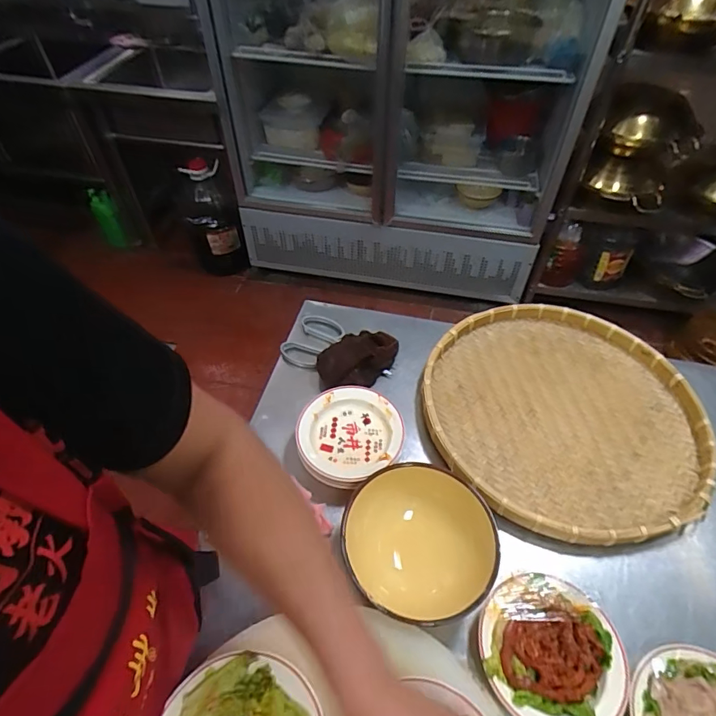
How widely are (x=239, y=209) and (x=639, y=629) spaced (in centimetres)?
151.3

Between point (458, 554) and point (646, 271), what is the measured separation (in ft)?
5.75

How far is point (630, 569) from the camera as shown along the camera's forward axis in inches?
22.75

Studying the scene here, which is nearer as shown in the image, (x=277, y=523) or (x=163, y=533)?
(x=277, y=523)

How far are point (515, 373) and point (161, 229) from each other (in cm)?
136.1

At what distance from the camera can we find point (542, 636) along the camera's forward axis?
510mm

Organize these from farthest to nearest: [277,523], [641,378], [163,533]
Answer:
[641,378] > [163,533] > [277,523]

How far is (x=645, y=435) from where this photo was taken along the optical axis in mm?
696

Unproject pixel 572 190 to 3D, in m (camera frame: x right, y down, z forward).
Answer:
(0.698, -0.547, 1.465)

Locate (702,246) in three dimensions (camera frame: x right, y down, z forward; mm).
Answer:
(1273, -414, 1665)

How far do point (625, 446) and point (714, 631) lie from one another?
245 mm

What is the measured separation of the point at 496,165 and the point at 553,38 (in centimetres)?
46.5

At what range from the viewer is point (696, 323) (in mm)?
1648

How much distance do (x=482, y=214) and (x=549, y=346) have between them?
0.95 m

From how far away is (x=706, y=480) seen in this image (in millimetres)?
612

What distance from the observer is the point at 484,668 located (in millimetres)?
486

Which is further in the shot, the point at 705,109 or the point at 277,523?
the point at 705,109

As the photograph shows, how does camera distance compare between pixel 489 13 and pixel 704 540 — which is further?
pixel 489 13

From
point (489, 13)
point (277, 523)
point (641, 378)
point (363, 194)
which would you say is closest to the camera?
point (277, 523)

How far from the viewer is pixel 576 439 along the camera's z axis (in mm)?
700

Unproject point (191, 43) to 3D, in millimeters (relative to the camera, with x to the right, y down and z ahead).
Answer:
(-405, -766, 1095)

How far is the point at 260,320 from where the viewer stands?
5.958 feet

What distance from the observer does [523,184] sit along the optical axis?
60.64 inches
